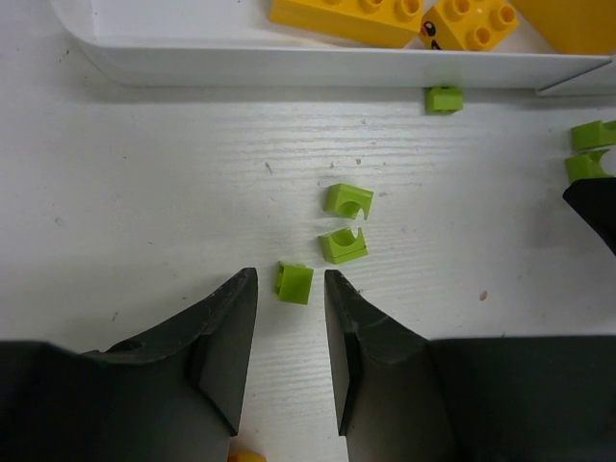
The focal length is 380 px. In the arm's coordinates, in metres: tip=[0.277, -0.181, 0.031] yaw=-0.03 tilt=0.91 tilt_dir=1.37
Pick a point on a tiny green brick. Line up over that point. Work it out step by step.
Tiny green brick: at (294, 279)
Going straight down, the gripper lands at: (288, 273)
Offset right in the image ≈ 0.002 m
Offset up in the image ≈ -0.002 m
Image right, in the arm's axes = (cos(yaw), sin(yaw)) = (cos(-0.03), sin(-0.03)) = (1.000, -0.030)
Image up, in the arm's axes = (-sin(yaw), cos(yaw)) = (0.030, 1.000)
Move = offset right · image right + offset up · image up = 0.002 · (1.000, -0.030) + (-0.002) · (0.030, 1.000) = (0.002, -0.002) m
Goal = tip + move = (0.277, -0.181) + (0.002, -0.002) = (0.279, -0.183) m
Distance to move = √(0.002² + (-0.002)²) = 0.003 m
Lined up before the move (within 0.02 m)? 0.003 < 0.02, so yes
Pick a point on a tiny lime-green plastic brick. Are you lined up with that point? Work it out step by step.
Tiny lime-green plastic brick: at (347, 199)
Going straight down, the gripper lands at: (288, 273)
Offset right in the image ≈ 0.024 m
Offset up in the image ≈ 0.033 m
Image right, in the arm's axes = (cos(yaw), sin(yaw)) = (cos(-0.03), sin(-0.03)) = (1.000, -0.030)
Image up, in the arm's axes = (-sin(yaw), cos(yaw)) = (0.030, 1.000)
Move = offset right · image right + offset up · image up = 0.024 · (1.000, -0.030) + 0.033 · (0.030, 1.000) = (0.025, 0.032) m
Goal = tip + move = (0.277, -0.181) + (0.025, 0.032) = (0.302, -0.149) m
Distance to move = √(0.025² + 0.032²) = 0.041 m
Lined up (within 0.02 m)? 0.041 ≥ 0.02, so no
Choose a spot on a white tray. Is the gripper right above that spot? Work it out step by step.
White tray: at (204, 36)
Going straight down, the gripper lands at: (288, 273)
Offset right in the image ≈ -0.036 m
Offset up in the image ≈ 0.103 m
Image right, in the arm's axes = (cos(yaw), sin(yaw)) = (cos(-0.03), sin(-0.03)) = (1.000, -0.030)
Image up, in the arm's axes = (-sin(yaw), cos(yaw)) = (0.030, 1.000)
Move = offset right · image right + offset up · image up = -0.036 · (1.000, -0.030) + 0.103 · (0.030, 1.000) = (-0.033, 0.104) m
Goal = tip + move = (0.277, -0.181) + (-0.033, 0.104) = (0.244, -0.077) m
Distance to move = √((-0.033)² + 0.104²) = 0.109 m
Lined up (within 0.02 m)? 0.109 ≥ 0.02, so no
